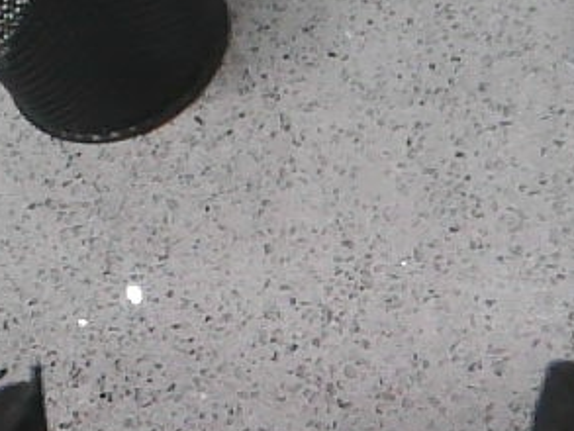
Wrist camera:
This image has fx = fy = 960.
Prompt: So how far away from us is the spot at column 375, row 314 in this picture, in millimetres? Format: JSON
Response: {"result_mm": 271}

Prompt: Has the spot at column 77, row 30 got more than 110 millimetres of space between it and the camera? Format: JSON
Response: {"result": true}

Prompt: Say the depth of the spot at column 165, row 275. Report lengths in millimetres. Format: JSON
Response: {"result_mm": 292}

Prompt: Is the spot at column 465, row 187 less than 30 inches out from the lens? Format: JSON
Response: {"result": true}

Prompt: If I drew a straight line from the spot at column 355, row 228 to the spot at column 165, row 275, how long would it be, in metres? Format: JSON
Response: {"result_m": 0.060}

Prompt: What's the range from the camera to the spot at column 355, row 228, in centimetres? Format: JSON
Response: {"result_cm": 28.5}

